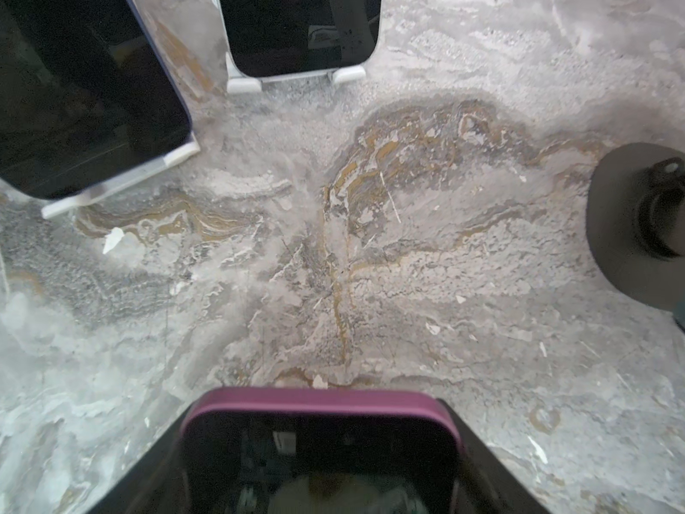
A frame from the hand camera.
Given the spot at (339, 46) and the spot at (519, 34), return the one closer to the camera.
spot at (339, 46)
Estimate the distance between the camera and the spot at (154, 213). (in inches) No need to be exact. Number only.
5
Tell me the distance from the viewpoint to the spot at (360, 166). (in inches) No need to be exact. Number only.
6
